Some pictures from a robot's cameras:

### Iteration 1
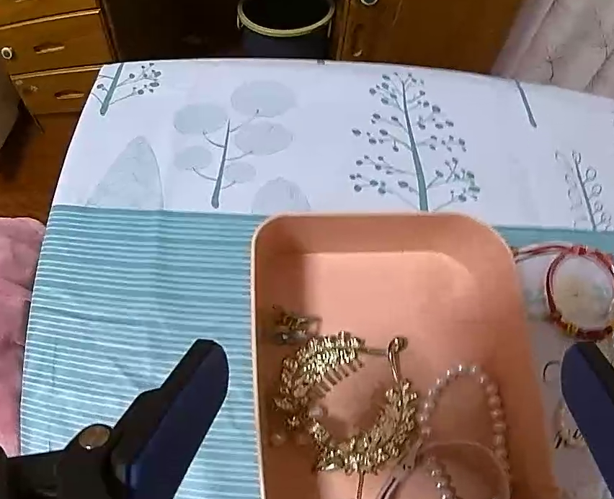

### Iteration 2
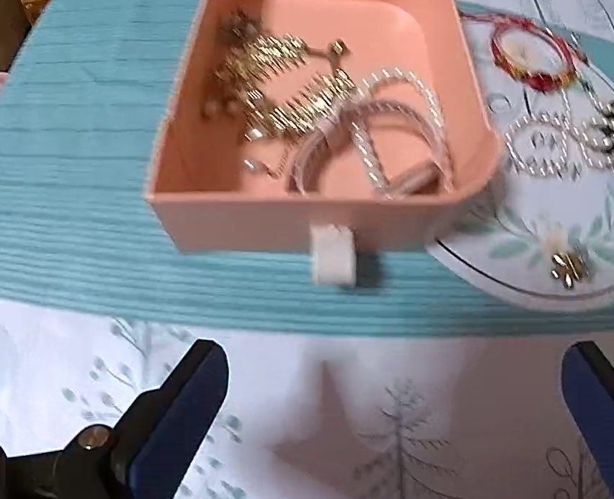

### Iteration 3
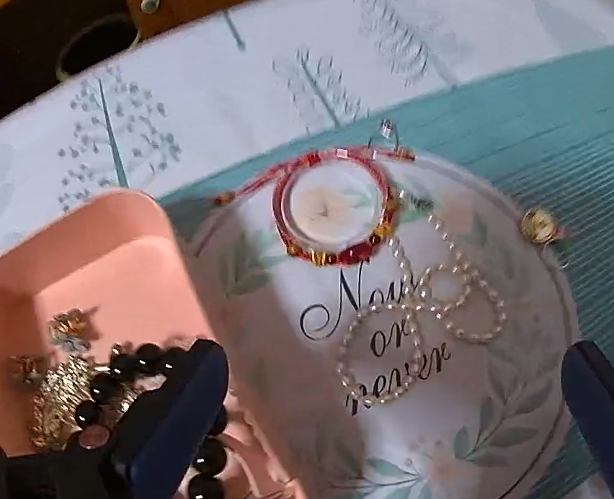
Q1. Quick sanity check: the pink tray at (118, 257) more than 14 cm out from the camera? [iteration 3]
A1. Yes

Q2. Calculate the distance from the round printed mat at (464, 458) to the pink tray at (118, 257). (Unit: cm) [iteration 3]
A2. 20 cm

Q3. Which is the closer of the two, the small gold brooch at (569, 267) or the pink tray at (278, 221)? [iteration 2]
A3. The pink tray

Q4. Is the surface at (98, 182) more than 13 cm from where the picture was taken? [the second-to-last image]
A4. Yes

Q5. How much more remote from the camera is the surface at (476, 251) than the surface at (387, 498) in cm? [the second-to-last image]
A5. 4 cm

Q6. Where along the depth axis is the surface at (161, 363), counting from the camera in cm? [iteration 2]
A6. 17 cm

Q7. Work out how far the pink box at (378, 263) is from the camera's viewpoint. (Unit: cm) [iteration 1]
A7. 25 cm

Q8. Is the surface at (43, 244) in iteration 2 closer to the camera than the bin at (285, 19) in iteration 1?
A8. Yes

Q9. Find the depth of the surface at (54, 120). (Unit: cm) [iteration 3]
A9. 27 cm

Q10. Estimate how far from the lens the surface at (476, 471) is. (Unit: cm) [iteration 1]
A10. 20 cm

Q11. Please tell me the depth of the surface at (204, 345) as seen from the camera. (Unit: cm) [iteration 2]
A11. 11 cm

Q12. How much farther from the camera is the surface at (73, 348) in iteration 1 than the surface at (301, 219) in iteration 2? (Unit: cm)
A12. 6 cm

